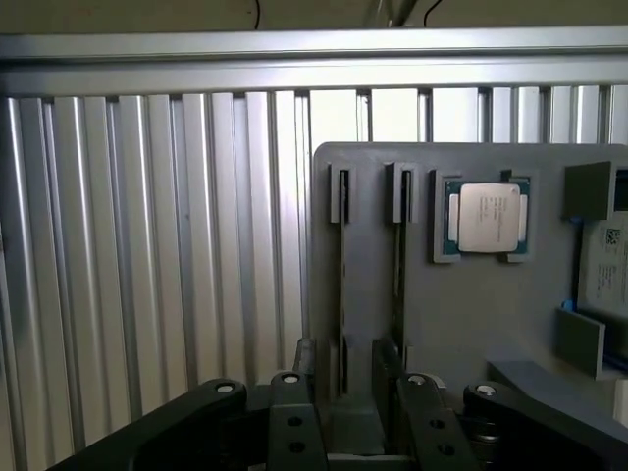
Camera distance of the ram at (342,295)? 9.6 inches
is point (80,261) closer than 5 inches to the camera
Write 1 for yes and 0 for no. 0
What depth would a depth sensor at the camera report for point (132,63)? 9.6 inches
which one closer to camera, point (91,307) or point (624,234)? Point (624,234)
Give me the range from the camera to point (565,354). 9.7 inches
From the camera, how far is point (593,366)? 8.8 inches
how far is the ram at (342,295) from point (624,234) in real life 6.4 inches
